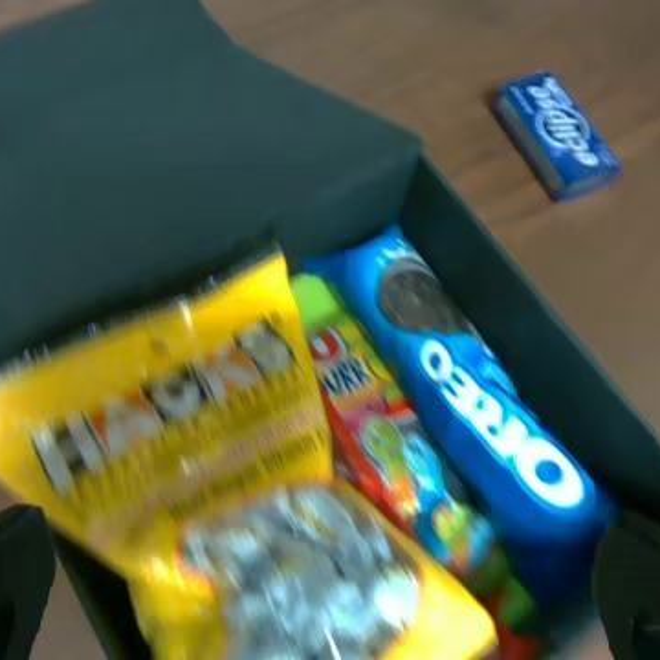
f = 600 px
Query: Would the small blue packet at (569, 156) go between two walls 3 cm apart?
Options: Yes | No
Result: No
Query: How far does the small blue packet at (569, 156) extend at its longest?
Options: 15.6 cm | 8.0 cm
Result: 8.0 cm
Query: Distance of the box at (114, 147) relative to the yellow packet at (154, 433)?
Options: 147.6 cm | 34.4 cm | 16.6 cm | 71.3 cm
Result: 16.6 cm
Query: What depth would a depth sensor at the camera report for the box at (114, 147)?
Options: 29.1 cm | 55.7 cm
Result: 29.1 cm
